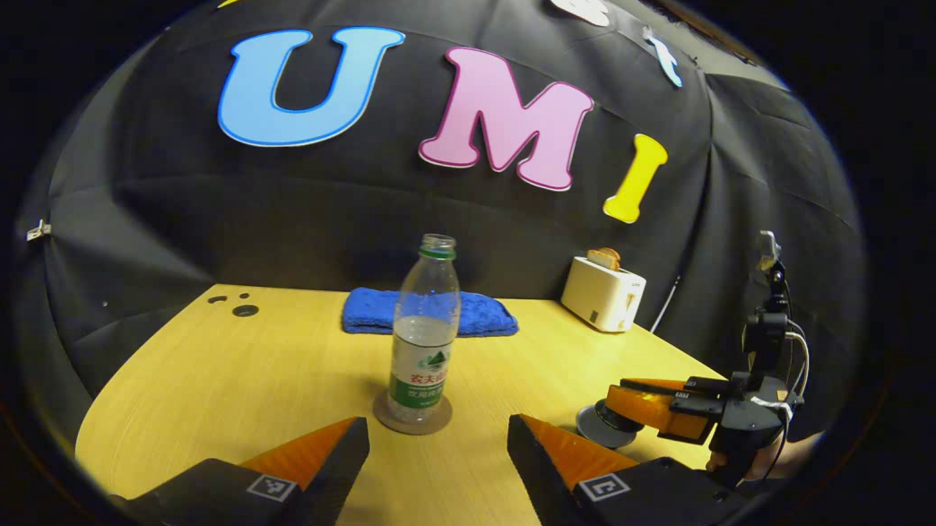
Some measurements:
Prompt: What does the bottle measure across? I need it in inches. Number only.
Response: 2.5

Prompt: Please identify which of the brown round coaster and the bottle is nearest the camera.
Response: bottle

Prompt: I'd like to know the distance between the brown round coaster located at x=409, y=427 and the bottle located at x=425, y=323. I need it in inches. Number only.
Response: 6.7

